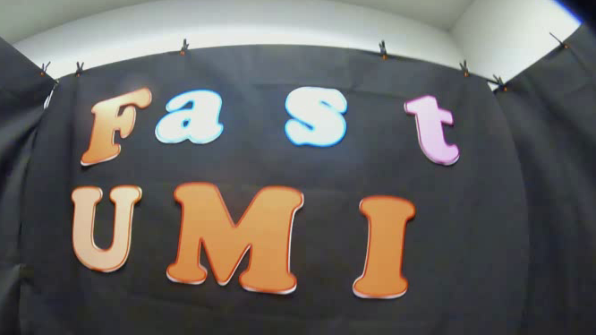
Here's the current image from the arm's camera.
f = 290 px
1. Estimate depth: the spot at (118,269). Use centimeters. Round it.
64 centimeters, roughly.
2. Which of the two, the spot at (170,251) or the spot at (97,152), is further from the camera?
The spot at (97,152), I'd say.
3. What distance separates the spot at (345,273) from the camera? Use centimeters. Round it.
67 centimeters from the camera.
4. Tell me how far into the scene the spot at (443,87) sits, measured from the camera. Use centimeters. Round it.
The camera is 96 centimeters from the spot at (443,87).
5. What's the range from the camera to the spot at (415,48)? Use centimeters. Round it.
The camera is 115 centimeters from the spot at (415,48).
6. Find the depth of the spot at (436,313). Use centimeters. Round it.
I'd estimate 63 centimeters.
